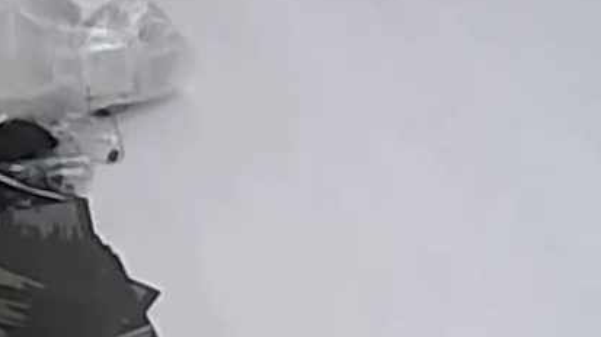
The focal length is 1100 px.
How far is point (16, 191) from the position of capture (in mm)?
768

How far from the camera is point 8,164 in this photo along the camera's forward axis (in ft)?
2.547

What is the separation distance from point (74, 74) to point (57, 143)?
68 millimetres

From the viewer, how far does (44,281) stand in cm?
69.6

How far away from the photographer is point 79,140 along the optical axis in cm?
83.7

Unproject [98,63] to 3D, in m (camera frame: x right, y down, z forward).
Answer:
(-0.161, -0.084, 0.864)

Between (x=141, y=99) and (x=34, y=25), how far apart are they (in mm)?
111

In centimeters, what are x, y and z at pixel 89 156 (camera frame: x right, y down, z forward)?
(-16.3, -1.0, 83.5)

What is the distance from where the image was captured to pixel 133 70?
0.883 m

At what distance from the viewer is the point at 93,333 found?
0.690 m

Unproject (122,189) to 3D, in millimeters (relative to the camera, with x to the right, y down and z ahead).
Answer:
(-149, 18, 914)

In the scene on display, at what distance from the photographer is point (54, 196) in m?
0.776

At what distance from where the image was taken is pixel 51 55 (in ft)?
2.792

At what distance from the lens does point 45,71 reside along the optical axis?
85.3cm
